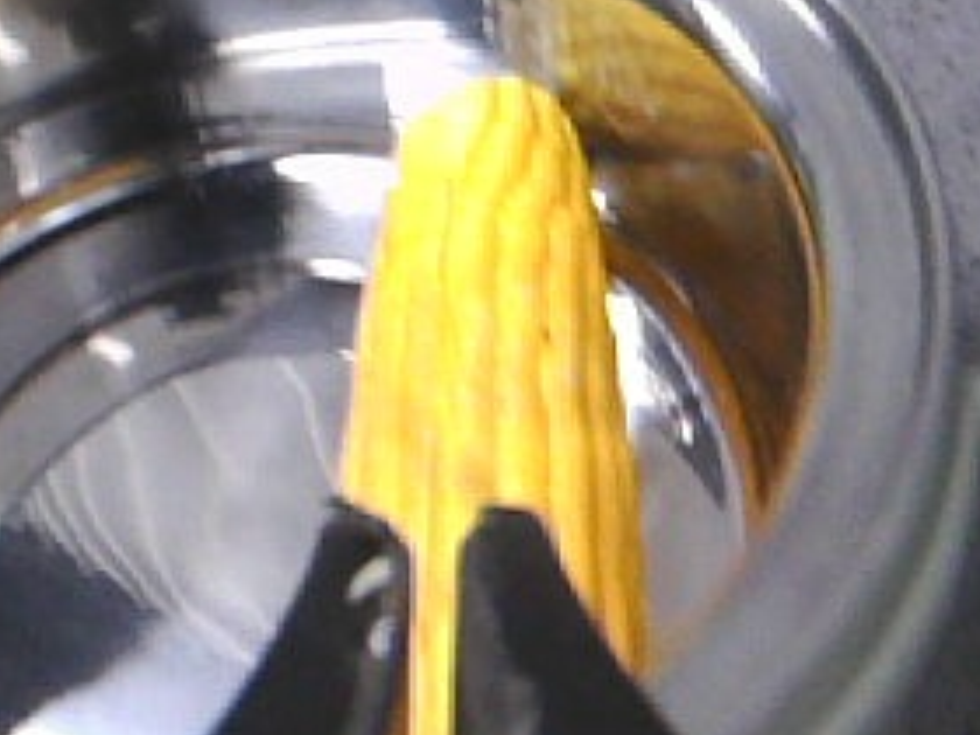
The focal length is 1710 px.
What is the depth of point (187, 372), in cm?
37.1
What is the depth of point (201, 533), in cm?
35.0
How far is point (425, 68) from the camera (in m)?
0.341
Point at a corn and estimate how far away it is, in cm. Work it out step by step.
Position in the image: (484, 407)
Endpoints: (343, 467), (624, 425)
Size in the image = sqrt((624 - 343)**2 + (467 - 425)**2) = 284 px
Actual size ~ 4.4 cm
Depth = focal length * actual size / size in the image = 1710 * 4.4 / 284 = 26.5 cm
